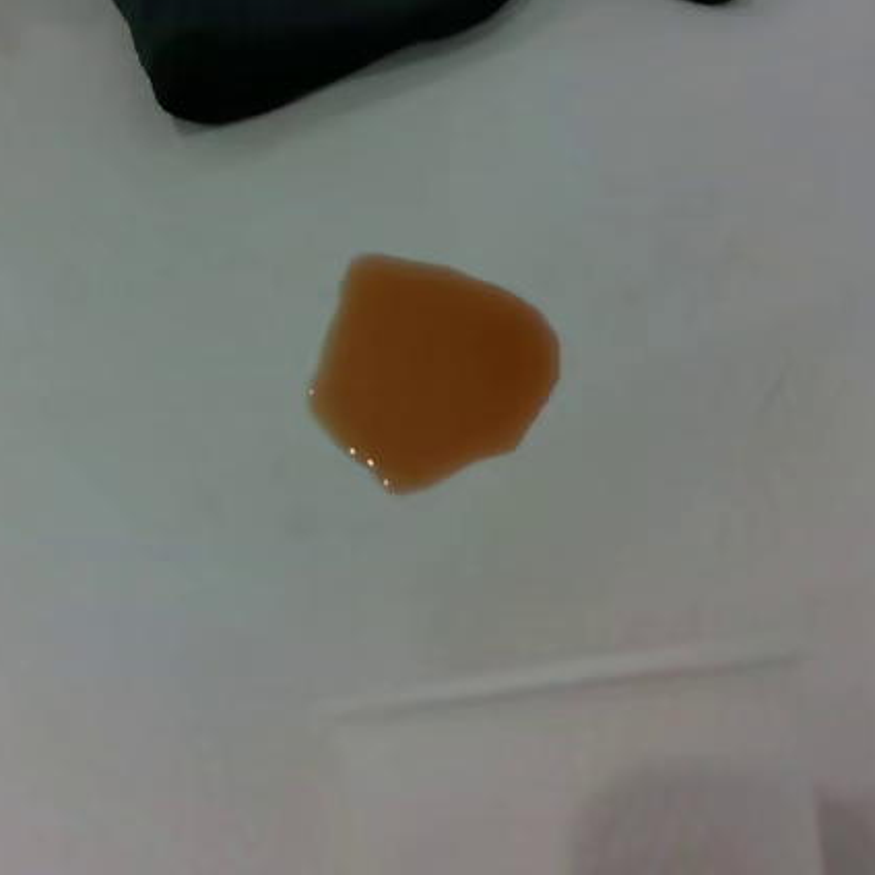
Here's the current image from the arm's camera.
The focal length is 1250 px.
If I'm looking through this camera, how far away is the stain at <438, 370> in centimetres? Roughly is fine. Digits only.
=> 24
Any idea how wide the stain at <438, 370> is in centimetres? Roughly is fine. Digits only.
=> 4
